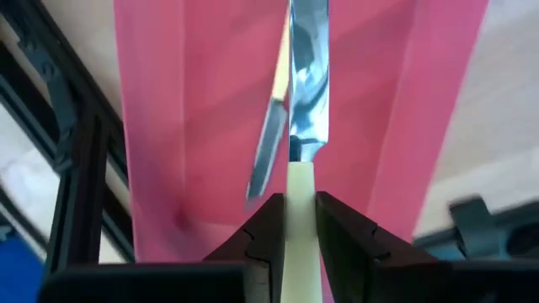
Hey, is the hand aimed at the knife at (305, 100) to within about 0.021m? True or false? false
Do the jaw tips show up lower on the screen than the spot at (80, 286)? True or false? false
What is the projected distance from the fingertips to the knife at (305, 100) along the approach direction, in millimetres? around 6mm
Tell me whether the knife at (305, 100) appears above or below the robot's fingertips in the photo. above
